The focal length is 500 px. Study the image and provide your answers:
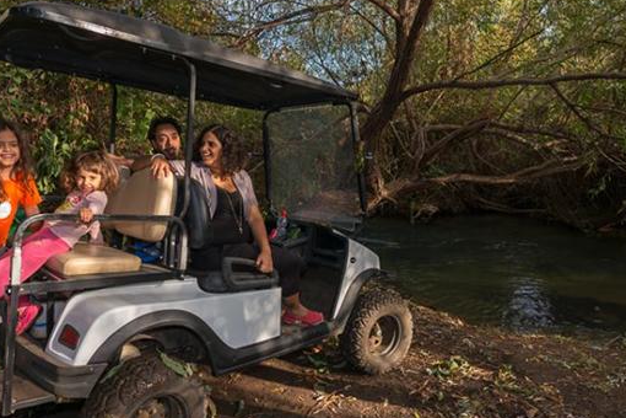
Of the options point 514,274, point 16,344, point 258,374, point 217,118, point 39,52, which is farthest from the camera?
point 514,274

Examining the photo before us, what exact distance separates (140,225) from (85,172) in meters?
0.48

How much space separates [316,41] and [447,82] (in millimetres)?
2192

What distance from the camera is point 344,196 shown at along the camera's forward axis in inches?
146

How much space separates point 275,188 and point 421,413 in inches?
75.4

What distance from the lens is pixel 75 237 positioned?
8.37 feet

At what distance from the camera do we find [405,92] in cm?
603

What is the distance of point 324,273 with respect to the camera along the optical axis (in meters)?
3.72

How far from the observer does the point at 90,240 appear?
2.94 metres

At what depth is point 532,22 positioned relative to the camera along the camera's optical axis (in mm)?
6262

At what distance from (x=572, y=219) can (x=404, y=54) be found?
1074 centimetres

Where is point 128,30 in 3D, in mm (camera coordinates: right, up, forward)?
(-812, 786, 2149)

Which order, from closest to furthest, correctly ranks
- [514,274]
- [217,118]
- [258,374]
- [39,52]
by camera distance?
[39,52] → [258,374] → [217,118] → [514,274]

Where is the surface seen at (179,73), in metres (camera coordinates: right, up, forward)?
(-0.87, 0.88, 3.20)

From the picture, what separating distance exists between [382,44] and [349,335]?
5.41m

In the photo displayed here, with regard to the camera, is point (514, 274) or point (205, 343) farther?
point (514, 274)

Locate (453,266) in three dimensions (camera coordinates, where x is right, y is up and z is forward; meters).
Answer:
(2.87, -1.15, 10.33)

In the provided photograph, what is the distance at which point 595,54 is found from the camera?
19.2ft

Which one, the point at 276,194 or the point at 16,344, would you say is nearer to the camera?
the point at 16,344

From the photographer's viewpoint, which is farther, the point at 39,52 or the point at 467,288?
the point at 467,288

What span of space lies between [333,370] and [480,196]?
44.7 feet

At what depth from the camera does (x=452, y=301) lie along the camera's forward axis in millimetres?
7963

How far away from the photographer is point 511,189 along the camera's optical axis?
16.3 m
